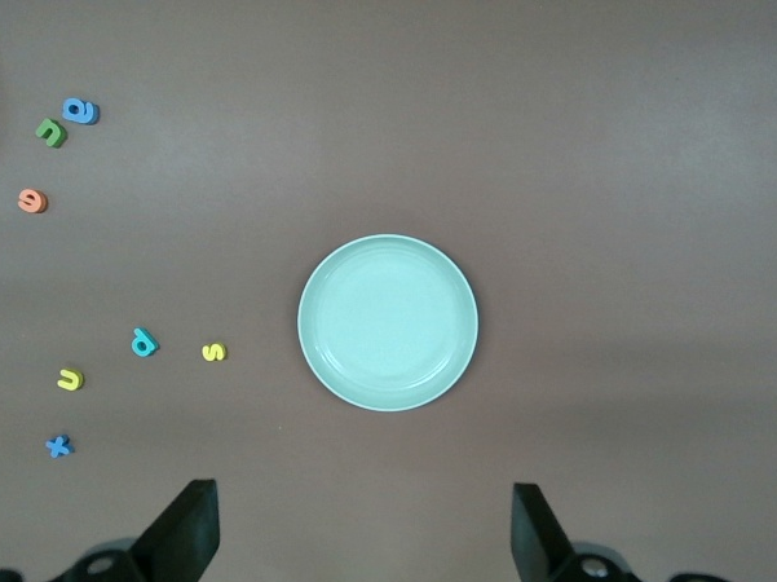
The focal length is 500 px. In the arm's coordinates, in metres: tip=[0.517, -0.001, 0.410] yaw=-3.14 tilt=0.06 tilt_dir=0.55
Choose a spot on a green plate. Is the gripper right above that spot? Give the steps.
Green plate: at (388, 322)
Where the gripper would land: (407, 312)
Error right in the image ≈ -0.021 m
Error up in the image ≈ -0.011 m
Image right, in the arm's axes = (cos(yaw), sin(yaw)) = (cos(-3.14), sin(-3.14)) = (-1.000, -0.002)
Image up, in the arm's axes = (-sin(yaw), cos(yaw)) = (0.002, -1.000)
Move = error right · image right + error up · image up = -0.021 · (-1.000, -0.002) + (-0.011) · (0.002, -1.000) = (0.021, 0.011) m
New position = tip + move = (0.517, -0.001) + (0.021, 0.011) = (0.538, 0.010) m
Distance to move = √(0.021² + 0.011²) = 0.024 m
Lined up (within 0.02 m)? 0.024 ≥ 0.02, so no
